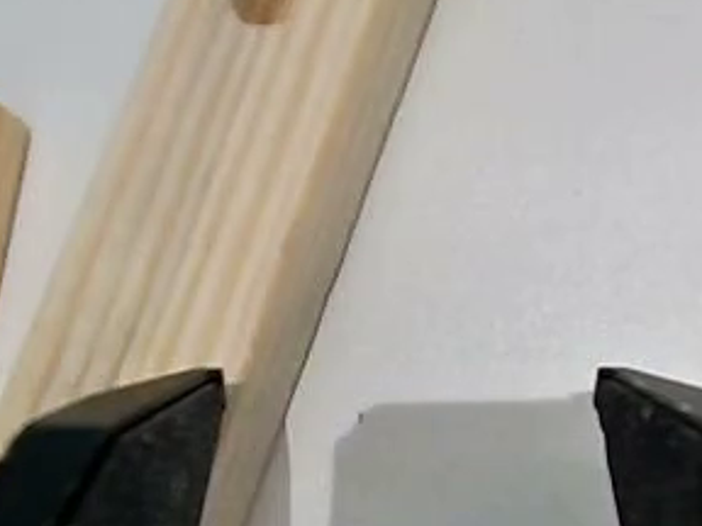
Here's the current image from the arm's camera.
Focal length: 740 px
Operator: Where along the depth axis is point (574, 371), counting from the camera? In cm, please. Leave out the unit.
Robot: 11.3
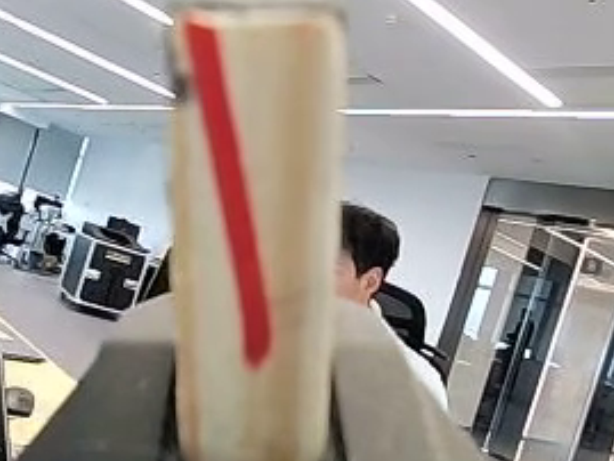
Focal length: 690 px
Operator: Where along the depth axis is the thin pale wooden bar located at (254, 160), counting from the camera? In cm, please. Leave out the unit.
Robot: 5.5
